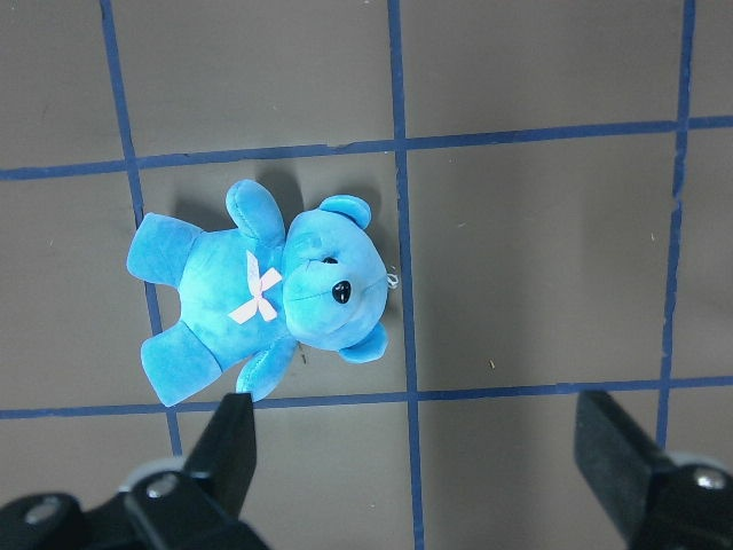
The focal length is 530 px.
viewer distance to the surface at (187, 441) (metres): 0.512
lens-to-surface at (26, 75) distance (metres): 0.455
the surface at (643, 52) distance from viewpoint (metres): 0.440
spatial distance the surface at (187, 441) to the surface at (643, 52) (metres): 0.537
